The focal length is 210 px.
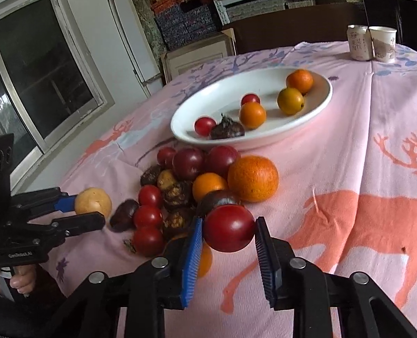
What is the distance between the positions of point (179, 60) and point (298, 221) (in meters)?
1.627

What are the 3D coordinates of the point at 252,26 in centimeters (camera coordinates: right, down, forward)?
(25.9, -92.4, 112.6)

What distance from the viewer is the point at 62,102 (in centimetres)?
132.3

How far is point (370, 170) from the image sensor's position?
0.526 feet

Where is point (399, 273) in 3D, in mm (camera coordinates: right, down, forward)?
(122, 70, 84)

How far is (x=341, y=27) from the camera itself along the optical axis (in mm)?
822

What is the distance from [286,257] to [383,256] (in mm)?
89

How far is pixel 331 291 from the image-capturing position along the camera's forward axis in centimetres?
6.1

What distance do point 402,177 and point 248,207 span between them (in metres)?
0.153

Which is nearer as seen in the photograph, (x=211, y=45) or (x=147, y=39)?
(x=211, y=45)

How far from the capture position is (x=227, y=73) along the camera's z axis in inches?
23.03

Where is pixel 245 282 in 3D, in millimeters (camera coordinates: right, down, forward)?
(25, 81, 134)

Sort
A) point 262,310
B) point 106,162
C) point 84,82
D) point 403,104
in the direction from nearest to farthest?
point 262,310 < point 403,104 < point 106,162 < point 84,82

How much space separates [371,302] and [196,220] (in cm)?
9.9

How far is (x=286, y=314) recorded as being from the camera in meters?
0.103

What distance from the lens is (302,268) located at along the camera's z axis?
2.79 inches

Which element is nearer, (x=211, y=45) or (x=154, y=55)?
(x=211, y=45)

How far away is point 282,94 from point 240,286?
0.243 metres

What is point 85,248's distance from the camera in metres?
0.216

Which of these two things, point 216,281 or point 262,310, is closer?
point 262,310

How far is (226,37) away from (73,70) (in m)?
1.110

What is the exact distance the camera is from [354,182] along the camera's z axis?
160 mm

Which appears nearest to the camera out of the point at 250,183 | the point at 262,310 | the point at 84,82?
the point at 262,310
